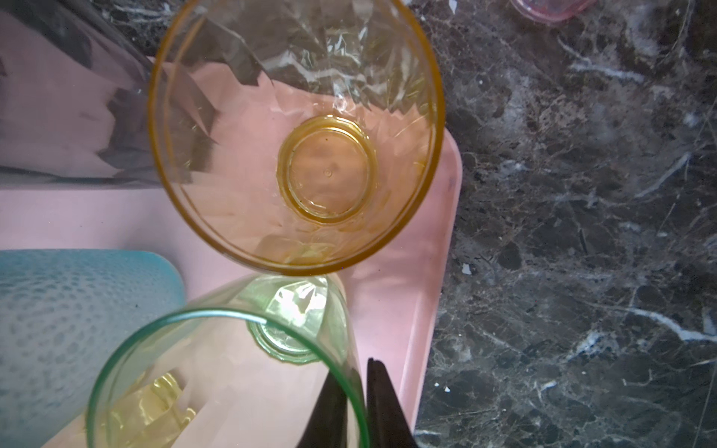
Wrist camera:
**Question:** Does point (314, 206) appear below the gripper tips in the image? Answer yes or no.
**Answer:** No.

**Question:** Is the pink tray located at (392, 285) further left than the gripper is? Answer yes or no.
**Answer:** No

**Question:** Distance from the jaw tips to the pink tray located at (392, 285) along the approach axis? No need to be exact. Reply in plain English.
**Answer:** Only counting the approach direction, the pink tray located at (392, 285) is forward of the fingertip plane by 7 centimeters.

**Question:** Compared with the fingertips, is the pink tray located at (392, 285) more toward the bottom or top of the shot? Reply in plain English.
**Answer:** The pink tray located at (392, 285) is closer to the top edge than the fingertips.

